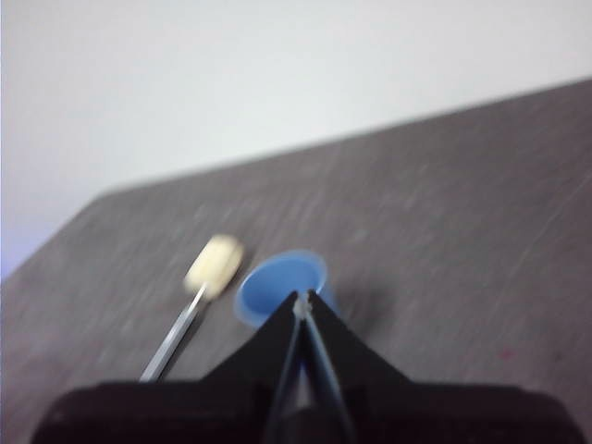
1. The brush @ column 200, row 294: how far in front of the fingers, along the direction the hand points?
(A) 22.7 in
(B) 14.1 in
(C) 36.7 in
B
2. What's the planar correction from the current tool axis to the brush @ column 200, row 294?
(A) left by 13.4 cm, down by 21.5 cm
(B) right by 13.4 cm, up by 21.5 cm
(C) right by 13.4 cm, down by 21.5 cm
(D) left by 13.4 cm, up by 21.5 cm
A
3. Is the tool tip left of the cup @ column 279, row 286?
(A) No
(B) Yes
A
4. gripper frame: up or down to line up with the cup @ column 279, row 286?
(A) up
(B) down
B
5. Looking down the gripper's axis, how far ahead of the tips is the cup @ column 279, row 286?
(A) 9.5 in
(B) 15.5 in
A
